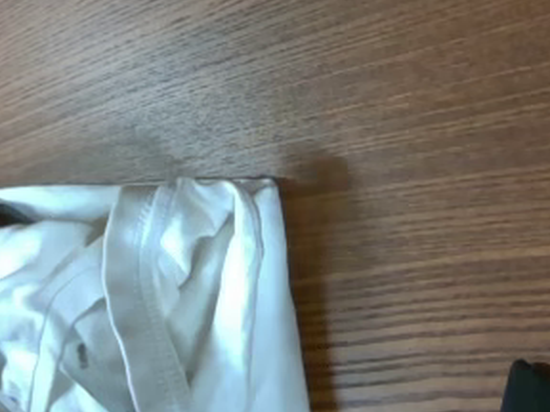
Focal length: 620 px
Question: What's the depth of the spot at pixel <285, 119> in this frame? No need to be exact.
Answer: approximately 26cm

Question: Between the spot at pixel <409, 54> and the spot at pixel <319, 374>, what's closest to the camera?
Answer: the spot at pixel <409, 54>

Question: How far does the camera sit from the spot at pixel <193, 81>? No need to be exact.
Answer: approximately 27cm

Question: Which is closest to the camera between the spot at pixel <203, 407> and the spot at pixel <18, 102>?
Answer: the spot at pixel <203, 407>

